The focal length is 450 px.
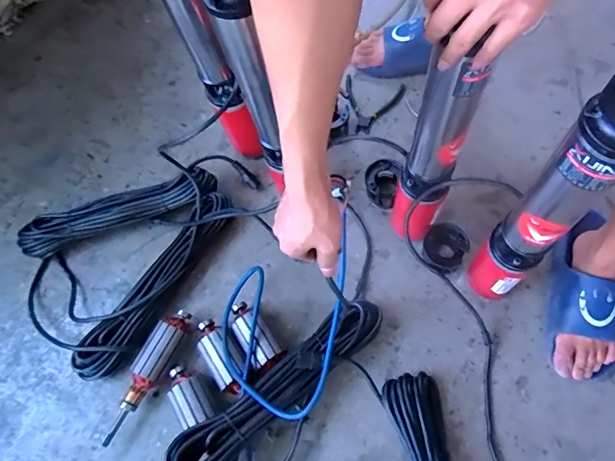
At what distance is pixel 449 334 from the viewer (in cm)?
74.3

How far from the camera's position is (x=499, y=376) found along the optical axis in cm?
71.1

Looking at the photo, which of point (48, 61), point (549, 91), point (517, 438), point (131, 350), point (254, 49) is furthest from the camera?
point (48, 61)

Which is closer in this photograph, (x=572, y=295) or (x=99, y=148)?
(x=572, y=295)

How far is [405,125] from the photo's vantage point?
36.06 inches

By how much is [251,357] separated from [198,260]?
214 mm

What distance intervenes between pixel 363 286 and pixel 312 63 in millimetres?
508

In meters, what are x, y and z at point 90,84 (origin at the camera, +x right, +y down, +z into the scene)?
(-0.486, -0.336, 1.065)

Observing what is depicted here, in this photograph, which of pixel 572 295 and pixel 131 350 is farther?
pixel 131 350

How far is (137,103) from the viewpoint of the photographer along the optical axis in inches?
39.97

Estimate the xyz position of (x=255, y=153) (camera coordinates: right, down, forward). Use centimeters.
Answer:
(-9.9, -15.6, 90.8)

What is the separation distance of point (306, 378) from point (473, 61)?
504 millimetres

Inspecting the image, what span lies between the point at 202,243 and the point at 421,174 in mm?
414

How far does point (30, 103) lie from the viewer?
3.438ft

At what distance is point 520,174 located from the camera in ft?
2.783

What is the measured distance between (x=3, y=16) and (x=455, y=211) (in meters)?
1.126

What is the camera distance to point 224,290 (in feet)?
2.697

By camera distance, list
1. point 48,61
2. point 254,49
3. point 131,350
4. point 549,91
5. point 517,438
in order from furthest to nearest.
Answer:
point 48,61 > point 549,91 > point 131,350 > point 517,438 > point 254,49

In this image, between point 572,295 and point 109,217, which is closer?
point 572,295

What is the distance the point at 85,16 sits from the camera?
116.0 centimetres

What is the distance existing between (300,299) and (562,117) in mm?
661

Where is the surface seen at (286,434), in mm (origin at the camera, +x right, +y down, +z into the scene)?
(-26, 305, 720)

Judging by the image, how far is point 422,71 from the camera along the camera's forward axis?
36.50 inches
